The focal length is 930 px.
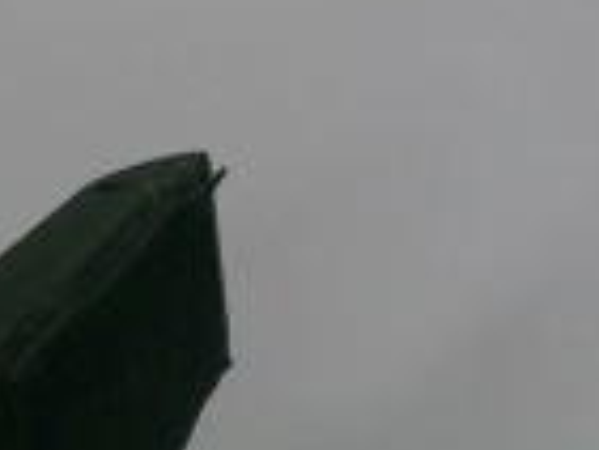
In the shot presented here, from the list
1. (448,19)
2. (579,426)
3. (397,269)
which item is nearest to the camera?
(579,426)

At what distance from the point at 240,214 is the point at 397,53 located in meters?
0.075

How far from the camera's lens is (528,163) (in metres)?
0.254

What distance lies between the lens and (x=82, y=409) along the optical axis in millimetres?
76

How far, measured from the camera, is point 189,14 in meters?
0.311

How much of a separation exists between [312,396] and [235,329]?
27mm

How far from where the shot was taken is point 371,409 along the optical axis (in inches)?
8.53

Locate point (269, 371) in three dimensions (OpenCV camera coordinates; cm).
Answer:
(-0.6, 3.4, 22.7)

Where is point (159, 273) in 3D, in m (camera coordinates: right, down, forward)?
(-0.012, 0.004, 0.086)

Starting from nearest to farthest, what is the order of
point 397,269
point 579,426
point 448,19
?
point 579,426, point 397,269, point 448,19

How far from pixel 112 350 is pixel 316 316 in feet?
0.510

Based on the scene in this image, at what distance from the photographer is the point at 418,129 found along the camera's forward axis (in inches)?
10.52

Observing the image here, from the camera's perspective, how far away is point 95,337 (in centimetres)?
7.7

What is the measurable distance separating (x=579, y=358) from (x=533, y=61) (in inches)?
4.12

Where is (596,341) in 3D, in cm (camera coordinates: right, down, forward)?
(7.2, 2.9, 21.7)

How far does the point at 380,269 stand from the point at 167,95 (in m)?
0.092

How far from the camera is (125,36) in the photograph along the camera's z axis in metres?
0.307

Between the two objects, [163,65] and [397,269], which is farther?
[163,65]

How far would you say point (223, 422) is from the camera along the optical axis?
0.221 metres

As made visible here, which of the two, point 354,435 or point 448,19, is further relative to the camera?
point 448,19

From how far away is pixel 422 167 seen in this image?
0.258m

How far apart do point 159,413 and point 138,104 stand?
0.686 feet

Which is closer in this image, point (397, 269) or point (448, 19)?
point (397, 269)
